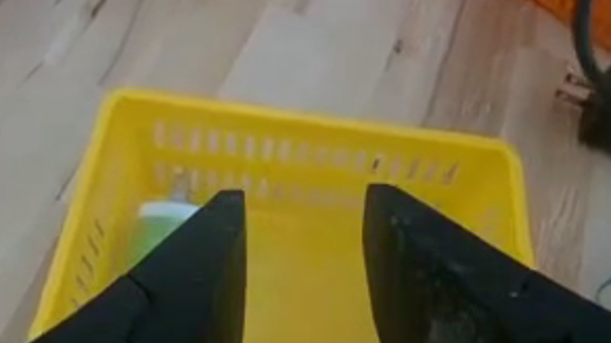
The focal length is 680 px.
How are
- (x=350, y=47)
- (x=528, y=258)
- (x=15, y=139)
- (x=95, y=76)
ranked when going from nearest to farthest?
(x=528, y=258) → (x=15, y=139) → (x=95, y=76) → (x=350, y=47)

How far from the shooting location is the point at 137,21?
0.339 meters

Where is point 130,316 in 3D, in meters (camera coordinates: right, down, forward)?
(-0.017, 0.014, 0.065)

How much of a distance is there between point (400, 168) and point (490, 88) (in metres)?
0.104

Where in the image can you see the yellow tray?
(201, 136)

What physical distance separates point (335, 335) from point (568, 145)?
0.488 feet

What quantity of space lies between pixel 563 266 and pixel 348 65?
0.133 meters

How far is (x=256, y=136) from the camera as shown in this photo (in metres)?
0.257

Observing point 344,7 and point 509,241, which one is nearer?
point 509,241

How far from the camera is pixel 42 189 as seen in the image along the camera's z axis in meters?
0.284

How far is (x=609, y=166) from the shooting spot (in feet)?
1.073

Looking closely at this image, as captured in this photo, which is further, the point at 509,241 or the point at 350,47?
the point at 350,47

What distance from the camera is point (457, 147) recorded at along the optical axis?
255 mm

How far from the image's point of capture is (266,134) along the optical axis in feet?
0.840

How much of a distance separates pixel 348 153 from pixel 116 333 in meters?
0.204

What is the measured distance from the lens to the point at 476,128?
329 mm

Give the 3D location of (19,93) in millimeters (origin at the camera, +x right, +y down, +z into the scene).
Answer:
(-135, -37, 307)

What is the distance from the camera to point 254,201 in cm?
28.6
